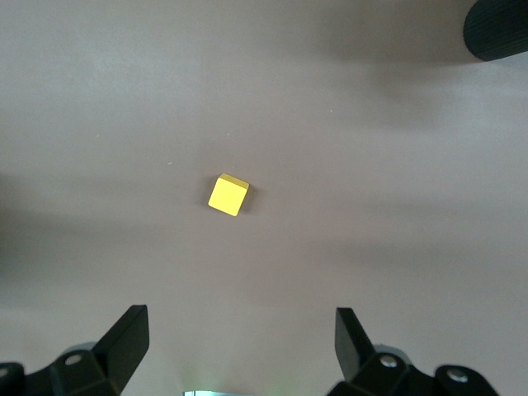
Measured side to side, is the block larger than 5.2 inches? no
